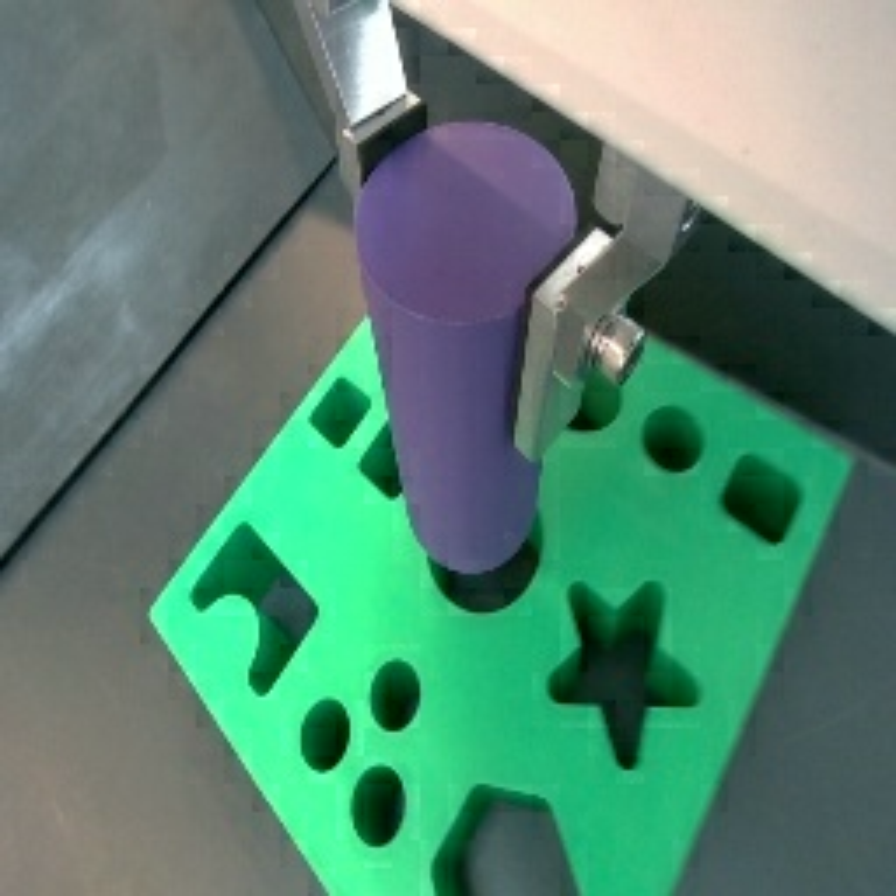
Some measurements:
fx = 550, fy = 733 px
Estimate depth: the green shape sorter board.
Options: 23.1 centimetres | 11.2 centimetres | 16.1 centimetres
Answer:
23.1 centimetres
